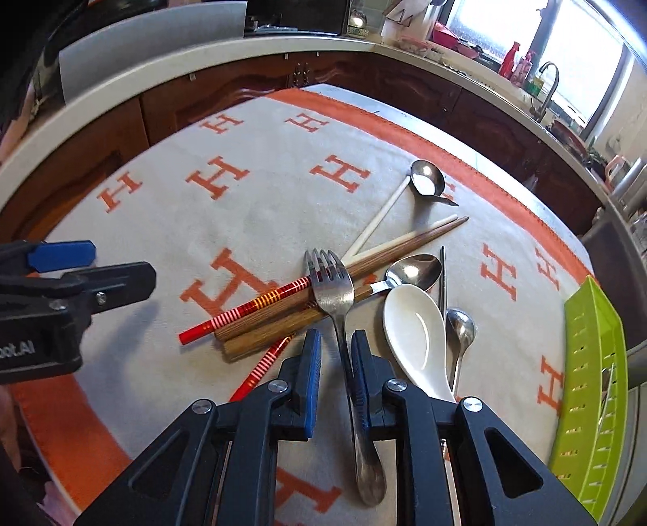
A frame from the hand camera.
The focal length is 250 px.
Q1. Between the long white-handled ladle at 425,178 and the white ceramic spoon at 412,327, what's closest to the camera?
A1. the white ceramic spoon

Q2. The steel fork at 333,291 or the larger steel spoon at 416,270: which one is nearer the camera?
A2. the steel fork

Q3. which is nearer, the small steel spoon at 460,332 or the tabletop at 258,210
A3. the small steel spoon

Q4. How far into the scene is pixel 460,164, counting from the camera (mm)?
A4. 243mm

